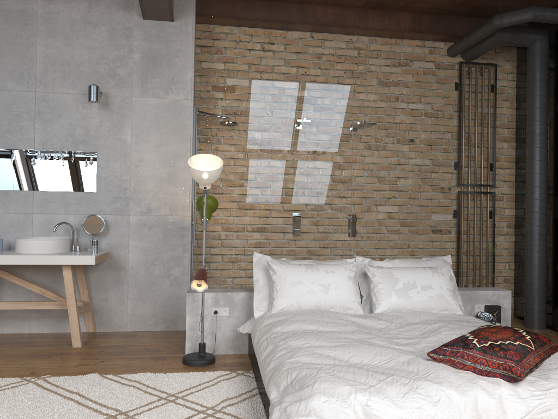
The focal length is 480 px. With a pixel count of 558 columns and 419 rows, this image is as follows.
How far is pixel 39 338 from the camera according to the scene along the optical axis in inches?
168

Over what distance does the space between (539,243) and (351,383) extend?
3.71m

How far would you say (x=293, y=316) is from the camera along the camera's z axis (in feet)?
11.0

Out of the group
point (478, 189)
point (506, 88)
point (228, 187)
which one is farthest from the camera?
point (506, 88)

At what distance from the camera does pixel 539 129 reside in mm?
4961

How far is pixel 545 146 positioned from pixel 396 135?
5.90ft

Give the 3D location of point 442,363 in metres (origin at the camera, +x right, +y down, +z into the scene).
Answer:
(0.81, 0.76, 2.39)

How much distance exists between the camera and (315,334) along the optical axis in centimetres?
291

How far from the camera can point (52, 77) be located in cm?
451

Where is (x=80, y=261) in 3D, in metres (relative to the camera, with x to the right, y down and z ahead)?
(-1.64, 0.43, 3.99)

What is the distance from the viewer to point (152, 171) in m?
4.64

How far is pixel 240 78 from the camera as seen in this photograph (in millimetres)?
4136

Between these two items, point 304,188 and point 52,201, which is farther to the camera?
point 52,201

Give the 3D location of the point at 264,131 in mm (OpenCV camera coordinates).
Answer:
(-129, -669, 4164)

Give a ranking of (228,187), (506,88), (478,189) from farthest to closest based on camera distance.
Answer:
(506,88) > (478,189) > (228,187)

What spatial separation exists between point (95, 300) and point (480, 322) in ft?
11.0

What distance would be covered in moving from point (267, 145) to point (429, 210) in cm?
158

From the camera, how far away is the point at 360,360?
8.18 ft

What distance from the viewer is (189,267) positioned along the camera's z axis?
406 cm

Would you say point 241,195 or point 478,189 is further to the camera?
point 478,189

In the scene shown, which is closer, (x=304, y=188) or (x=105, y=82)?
(x=304, y=188)

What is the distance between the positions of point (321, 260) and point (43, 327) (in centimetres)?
265

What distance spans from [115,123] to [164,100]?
0.52 m
